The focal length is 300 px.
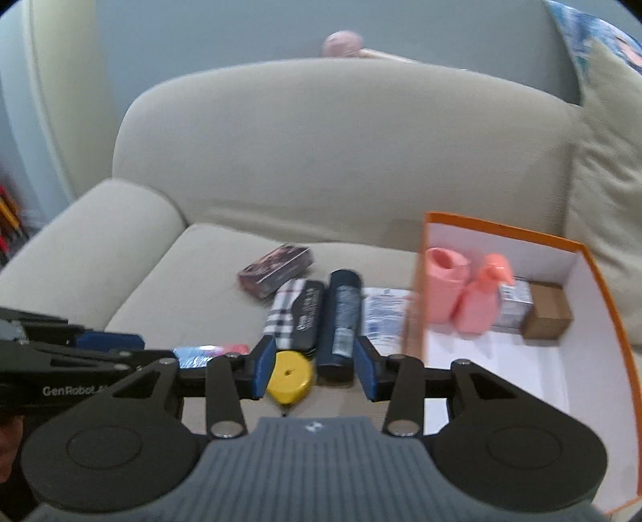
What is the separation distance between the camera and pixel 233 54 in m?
0.53

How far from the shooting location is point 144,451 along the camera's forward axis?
0.04 m

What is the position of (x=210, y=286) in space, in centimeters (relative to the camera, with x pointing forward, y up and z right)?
(39.1, -2.1, -15.1)

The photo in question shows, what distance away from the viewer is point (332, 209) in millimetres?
439

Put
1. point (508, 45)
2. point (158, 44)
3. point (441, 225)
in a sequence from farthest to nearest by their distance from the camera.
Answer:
point (158, 44) → point (508, 45) → point (441, 225)

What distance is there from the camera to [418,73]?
34.3 cm

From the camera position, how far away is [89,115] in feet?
2.63

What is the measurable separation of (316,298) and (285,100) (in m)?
0.30

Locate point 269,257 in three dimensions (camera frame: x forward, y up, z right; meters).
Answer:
(0.378, 0.016, -0.066)

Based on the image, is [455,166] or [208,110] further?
[208,110]

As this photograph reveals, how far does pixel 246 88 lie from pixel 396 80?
0.772 feet

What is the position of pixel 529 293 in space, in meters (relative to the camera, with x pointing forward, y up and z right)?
(0.283, -0.026, 0.239)

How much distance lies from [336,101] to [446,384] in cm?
40.8

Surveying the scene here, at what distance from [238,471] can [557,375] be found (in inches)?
13.60

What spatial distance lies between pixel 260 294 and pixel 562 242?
345mm

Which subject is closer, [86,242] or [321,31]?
[86,242]

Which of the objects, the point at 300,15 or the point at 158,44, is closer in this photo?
the point at 300,15

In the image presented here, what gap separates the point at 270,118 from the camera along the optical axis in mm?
414

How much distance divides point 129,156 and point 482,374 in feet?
2.30

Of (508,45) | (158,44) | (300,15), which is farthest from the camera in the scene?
(158,44)

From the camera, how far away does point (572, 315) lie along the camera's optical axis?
25.5 cm

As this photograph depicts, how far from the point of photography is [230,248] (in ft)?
1.50

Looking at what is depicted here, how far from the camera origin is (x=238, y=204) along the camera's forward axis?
1.592 ft
